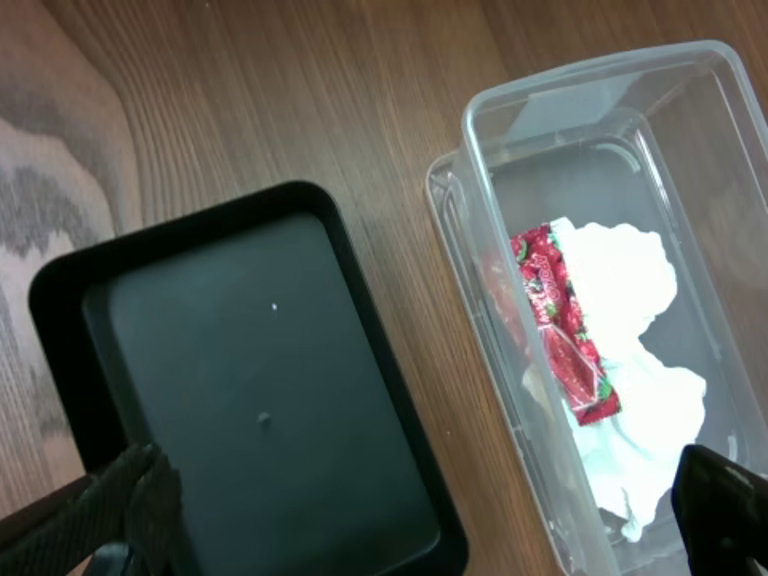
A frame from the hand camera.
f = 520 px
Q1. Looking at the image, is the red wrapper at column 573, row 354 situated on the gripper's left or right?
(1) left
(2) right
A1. 2

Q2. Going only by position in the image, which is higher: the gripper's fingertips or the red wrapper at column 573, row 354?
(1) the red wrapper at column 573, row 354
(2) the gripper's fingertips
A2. 1

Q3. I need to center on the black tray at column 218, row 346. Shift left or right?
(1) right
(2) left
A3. 2

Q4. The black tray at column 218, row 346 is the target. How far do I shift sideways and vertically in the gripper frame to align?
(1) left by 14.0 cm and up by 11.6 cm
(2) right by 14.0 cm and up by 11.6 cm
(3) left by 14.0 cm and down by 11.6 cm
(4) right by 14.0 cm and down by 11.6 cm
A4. 3

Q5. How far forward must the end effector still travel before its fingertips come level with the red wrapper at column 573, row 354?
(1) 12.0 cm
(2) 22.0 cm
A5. 2

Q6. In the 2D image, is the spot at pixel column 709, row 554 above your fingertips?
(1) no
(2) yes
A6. 1

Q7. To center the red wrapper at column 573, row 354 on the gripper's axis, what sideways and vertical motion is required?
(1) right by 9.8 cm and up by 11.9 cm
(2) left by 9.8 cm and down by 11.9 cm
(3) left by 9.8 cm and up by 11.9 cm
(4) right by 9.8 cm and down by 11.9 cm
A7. 4

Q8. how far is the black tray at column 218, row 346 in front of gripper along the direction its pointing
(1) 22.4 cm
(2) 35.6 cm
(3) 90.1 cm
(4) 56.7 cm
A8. 1

